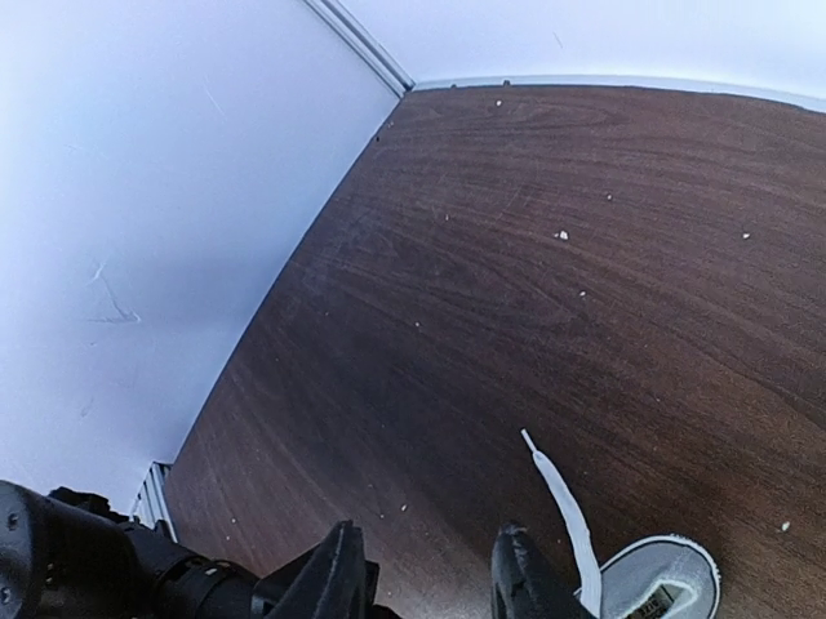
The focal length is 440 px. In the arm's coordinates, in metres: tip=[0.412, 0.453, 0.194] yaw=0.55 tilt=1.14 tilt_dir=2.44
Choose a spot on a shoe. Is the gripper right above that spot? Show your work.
Shoe: at (664, 577)
Spot straight below the gripper: (605, 548)
Gap right in the image ≈ 0.040 m
Gap up in the image ≈ -0.020 m
Image right, in the arm's axes = (cos(yaw), sin(yaw)) = (cos(0.55), sin(0.55)) = (0.853, 0.523)
Image up, in the arm's axes = (-sin(yaw), cos(yaw)) = (-0.523, 0.853)
Move = gap right × image right + gap up × image up = 0.040 × (0.853, 0.523) + (-0.020) × (-0.523, 0.853) = (0.045, 0.004) m
New position = tip + move = (0.412, 0.453) + (0.045, 0.004) = (0.457, 0.457) m
Length of the move = √(0.045² + 0.004²) = 0.045 m
Lined up (within 0.02 m)? 0.045 ≥ 0.02, so no
